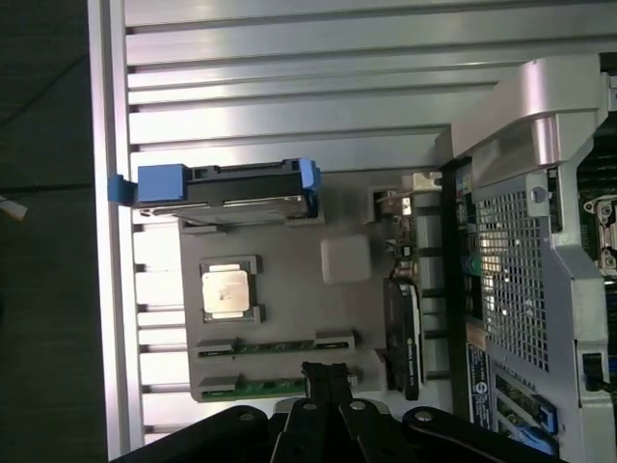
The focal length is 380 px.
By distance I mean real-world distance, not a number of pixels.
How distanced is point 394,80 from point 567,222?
22.6cm

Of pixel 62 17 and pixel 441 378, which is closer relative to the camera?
pixel 441 378

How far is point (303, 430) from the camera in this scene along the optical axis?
0.299ft

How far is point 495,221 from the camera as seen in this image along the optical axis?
281 millimetres

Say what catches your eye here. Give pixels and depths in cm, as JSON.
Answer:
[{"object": "processor chip", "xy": [224, 291], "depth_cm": 35.1}]

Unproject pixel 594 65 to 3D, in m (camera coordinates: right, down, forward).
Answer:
(0.151, -0.090, 0.198)

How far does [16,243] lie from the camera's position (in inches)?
49.67

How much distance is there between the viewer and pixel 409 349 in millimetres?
287

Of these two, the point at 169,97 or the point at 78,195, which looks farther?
the point at 78,195

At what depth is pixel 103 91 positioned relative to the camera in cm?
37.9

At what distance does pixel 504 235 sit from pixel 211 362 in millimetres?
278

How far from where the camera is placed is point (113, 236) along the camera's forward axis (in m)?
0.378

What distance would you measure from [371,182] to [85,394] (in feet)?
4.272

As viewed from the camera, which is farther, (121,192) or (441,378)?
(441,378)

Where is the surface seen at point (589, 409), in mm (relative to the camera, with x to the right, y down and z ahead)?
(147, 90, 196)

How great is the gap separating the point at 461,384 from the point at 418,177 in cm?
21.9

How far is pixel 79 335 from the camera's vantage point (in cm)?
123.6

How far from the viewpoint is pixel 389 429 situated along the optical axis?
0.093 meters
